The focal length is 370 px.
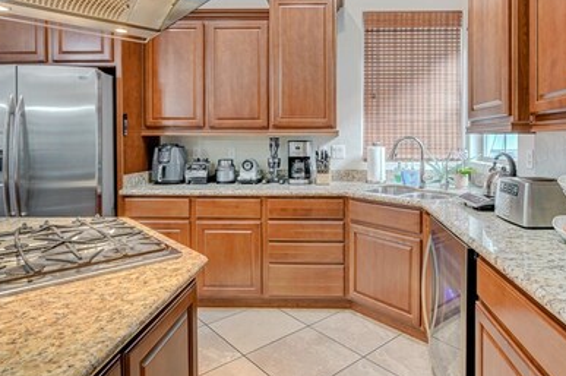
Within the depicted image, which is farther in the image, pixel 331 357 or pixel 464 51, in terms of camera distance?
pixel 464 51

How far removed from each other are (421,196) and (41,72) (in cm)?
270

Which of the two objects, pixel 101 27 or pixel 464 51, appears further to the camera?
pixel 464 51

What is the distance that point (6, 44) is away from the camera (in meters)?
2.84

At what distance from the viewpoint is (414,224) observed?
7.11ft

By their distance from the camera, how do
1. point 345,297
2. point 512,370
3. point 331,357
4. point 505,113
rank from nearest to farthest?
point 512,370 < point 505,113 < point 331,357 < point 345,297

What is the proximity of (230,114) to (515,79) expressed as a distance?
2.08 m

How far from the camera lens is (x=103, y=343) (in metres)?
0.79

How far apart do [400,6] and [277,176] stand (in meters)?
1.78

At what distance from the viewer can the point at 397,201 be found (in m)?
2.24

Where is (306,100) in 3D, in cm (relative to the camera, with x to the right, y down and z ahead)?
(20, -69, 278)

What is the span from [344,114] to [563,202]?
194cm

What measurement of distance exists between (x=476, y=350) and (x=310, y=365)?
3.35 feet

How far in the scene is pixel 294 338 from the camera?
241 centimetres

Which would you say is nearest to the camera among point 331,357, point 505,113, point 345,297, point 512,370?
point 512,370

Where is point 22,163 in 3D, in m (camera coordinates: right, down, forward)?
(-1.66, -0.19, 2.62)

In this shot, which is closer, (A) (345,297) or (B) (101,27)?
(B) (101,27)

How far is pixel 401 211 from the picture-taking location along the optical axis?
7.30 ft

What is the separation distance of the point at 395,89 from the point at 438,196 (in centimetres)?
106

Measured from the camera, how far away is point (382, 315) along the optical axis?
2.49m

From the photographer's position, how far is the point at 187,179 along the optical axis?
3112 millimetres

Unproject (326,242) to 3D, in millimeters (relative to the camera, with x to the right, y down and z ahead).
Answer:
(335, 370, 2672)

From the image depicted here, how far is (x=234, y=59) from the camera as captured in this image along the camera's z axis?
287 cm
